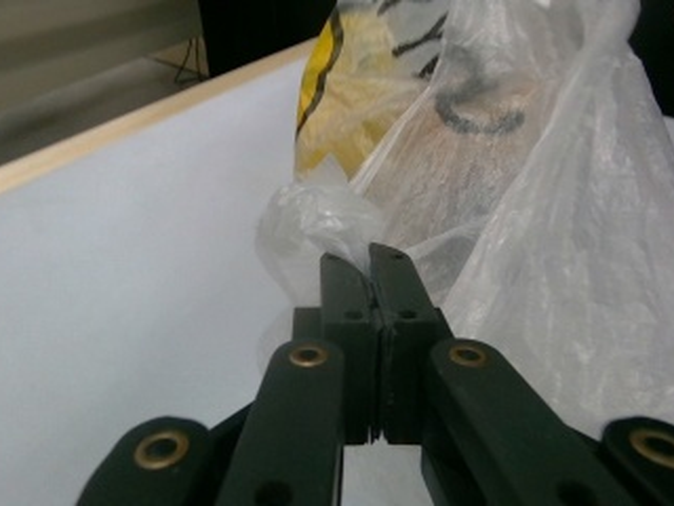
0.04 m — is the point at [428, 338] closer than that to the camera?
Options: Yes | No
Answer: No
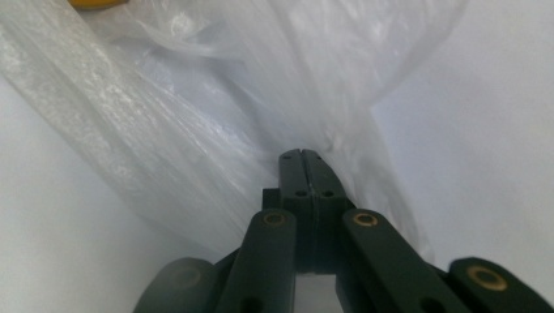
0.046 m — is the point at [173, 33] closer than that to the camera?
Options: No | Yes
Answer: No
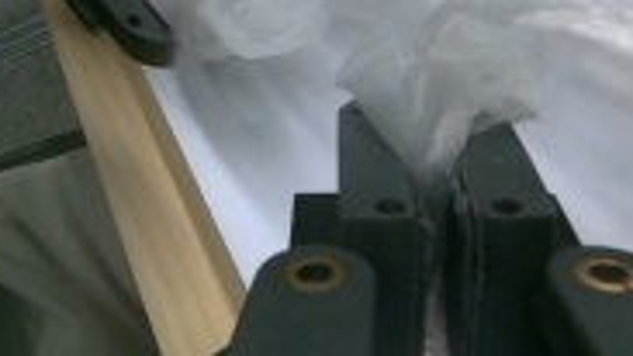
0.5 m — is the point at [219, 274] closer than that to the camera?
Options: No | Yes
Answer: Yes
